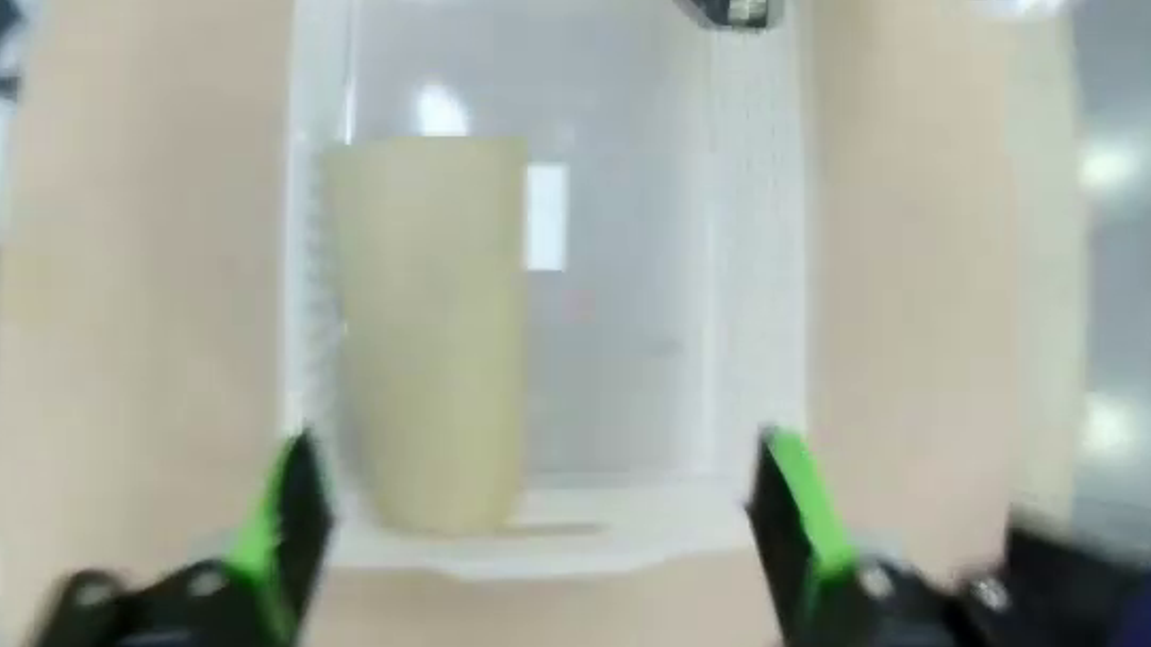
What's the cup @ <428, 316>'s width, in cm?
The cup @ <428, 316>: about 7.1 centimetres.

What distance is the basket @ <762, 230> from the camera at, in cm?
39.4 centimetres from the camera.

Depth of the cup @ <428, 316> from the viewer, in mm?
The depth is 277 millimetres.

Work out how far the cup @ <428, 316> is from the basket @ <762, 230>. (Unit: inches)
Somewhere around 7.8 inches.

